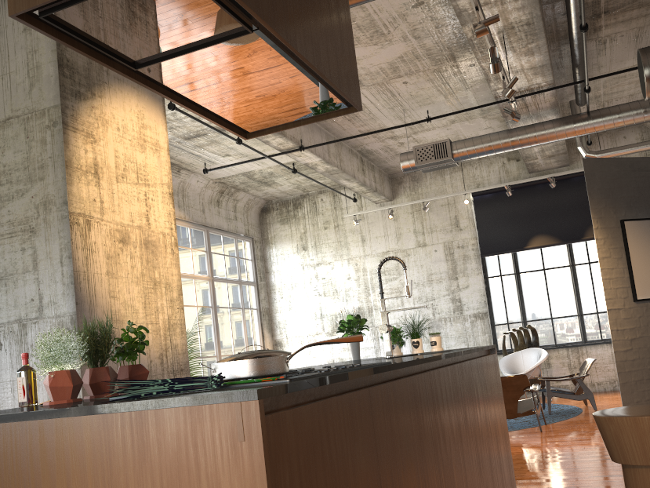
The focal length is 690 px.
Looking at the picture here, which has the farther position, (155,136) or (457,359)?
(155,136)

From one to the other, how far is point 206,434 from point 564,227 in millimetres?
13970

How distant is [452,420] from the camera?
3727 millimetres

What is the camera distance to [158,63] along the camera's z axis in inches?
108

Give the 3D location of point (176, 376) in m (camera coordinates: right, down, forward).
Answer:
(-1.36, 1.21, 6.29)

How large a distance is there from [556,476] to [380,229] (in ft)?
33.2

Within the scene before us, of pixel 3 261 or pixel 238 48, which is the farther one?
pixel 3 261

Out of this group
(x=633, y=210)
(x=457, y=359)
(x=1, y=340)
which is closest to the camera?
(x=457, y=359)

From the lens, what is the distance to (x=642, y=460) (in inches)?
104

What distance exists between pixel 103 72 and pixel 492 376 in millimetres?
4134

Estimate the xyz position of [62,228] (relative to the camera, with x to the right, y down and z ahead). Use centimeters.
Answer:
(-203, -12, 532)

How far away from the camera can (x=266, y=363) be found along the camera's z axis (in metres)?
2.22

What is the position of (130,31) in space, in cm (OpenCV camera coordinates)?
(-68, -75, 246)

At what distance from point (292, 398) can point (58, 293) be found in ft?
12.5

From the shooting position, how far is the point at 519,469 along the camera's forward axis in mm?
6855

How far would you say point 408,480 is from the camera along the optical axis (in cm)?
279

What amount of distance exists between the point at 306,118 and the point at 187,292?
34.8 feet

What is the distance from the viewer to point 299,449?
188 centimetres

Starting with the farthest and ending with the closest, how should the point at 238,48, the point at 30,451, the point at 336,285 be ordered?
the point at 336,285 > the point at 238,48 > the point at 30,451

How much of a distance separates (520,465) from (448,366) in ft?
12.4

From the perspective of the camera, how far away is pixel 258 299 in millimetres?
16620

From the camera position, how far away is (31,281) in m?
5.38

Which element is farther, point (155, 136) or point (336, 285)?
point (336, 285)
